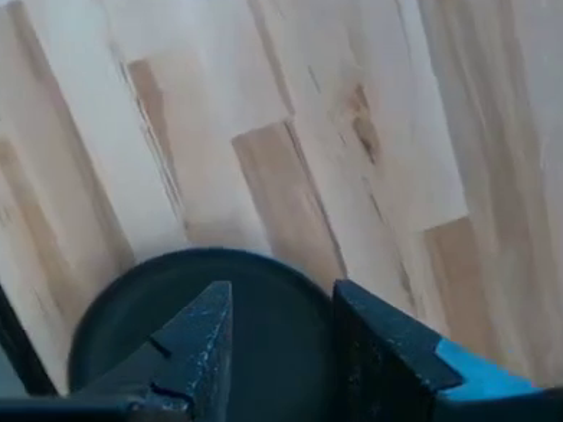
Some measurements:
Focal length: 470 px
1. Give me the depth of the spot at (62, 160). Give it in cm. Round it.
29 centimetres.
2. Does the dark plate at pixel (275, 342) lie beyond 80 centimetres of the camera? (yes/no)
No.
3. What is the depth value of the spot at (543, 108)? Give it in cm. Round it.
31 centimetres.
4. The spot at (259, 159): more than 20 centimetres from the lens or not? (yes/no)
Yes.
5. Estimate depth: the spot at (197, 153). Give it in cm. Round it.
30 centimetres.
